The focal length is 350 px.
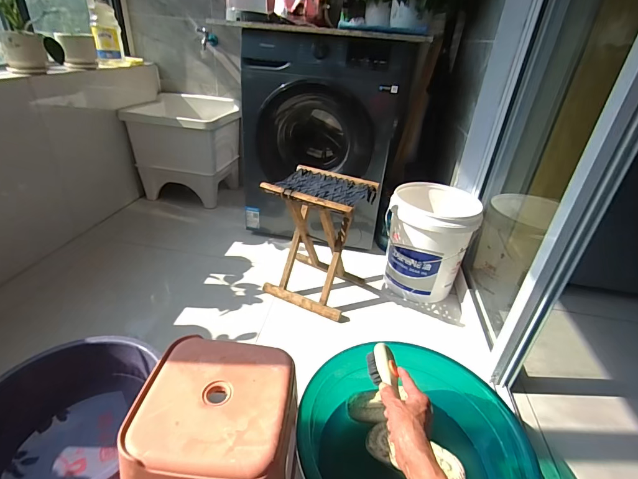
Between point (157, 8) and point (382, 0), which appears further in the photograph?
point (157, 8)

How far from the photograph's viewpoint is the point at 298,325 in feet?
3.757

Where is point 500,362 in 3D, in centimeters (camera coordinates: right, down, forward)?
(49.4, 33.5, 94.8)

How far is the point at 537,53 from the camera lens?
3.463 feet

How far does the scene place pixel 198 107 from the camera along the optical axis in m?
1.939

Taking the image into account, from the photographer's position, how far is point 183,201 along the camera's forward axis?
6.126ft

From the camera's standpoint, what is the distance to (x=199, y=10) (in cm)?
175.9

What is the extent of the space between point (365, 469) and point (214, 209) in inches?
55.47

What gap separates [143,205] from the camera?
1.832 meters

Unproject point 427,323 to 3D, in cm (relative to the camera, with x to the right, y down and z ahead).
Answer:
(37.3, 29.0, 120.1)

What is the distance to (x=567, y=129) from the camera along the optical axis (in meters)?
1.100

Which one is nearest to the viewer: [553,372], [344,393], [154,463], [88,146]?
[154,463]

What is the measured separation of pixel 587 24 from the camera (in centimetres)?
103.8

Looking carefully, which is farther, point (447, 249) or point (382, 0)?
point (382, 0)

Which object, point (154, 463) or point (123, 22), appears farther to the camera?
point (123, 22)

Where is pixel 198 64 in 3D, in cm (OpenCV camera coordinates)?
(-65.1, -94.3, 187.9)

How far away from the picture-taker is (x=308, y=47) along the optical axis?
123.5 cm

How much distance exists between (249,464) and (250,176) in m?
1.180

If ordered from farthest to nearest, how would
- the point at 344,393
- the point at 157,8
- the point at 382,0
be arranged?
the point at 157,8
the point at 382,0
the point at 344,393

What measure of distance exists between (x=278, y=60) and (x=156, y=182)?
974 mm

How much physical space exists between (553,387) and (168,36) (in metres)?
2.288

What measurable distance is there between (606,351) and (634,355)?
0.465ft

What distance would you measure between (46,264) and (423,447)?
5.018 ft
